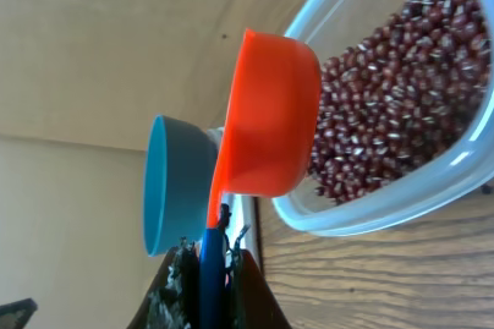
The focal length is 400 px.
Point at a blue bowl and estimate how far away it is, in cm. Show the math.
Pixel: (181, 148)
Opposite edges: (165, 251), (187, 123)
Size in pixels = sqrt((187 - 165)**2 + (251 - 123)**2) = 130 px
Real size ~ 14.0 cm
Distance = focal length * real size / size in pixels = 400 * 14.0 / 130 = 43.1 cm
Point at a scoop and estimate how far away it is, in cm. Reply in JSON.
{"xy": [276, 83], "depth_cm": 12.7}
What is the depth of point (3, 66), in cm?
79.1
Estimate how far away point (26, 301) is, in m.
0.489
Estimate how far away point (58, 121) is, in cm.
105.1
